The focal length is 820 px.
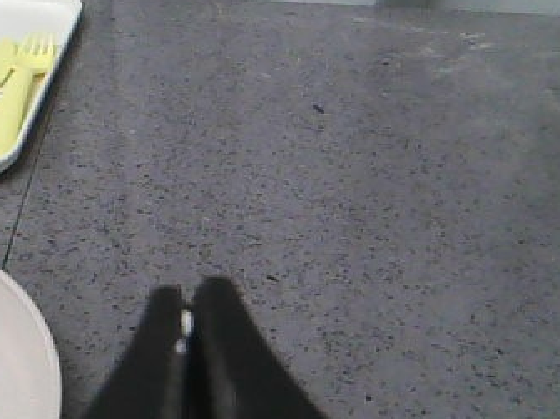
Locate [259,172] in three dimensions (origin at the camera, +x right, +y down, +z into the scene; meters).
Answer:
(-0.011, -0.020, 0.462)

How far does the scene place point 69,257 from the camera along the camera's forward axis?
382 mm

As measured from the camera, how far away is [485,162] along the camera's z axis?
504 mm

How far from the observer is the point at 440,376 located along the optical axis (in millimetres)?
354

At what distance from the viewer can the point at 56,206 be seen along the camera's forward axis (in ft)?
1.351

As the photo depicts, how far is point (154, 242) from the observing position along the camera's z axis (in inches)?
15.67

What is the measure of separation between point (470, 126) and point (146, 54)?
0.224 meters

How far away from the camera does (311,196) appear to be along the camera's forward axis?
45.0 centimetres

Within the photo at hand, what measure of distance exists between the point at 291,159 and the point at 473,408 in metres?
0.183

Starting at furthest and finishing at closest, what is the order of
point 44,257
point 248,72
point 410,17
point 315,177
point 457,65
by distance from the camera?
point 410,17
point 457,65
point 248,72
point 315,177
point 44,257

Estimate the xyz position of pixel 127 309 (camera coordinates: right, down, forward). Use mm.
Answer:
(-66, 44, 360)

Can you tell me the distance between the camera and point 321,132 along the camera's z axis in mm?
508

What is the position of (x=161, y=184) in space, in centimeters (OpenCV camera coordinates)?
(-6.3, -1.3, 43.9)

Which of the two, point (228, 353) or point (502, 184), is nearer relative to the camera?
point (228, 353)

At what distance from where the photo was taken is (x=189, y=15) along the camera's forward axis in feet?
2.094

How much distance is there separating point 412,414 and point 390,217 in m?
0.131

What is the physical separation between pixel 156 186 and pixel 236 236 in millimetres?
57

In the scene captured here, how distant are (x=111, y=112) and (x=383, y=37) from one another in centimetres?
24.7

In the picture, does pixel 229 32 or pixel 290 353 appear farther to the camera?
pixel 229 32

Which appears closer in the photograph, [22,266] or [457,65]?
[22,266]

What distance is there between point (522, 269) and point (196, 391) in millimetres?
352

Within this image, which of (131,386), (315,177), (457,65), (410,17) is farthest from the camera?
(410,17)

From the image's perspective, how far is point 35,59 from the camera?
0.520 metres
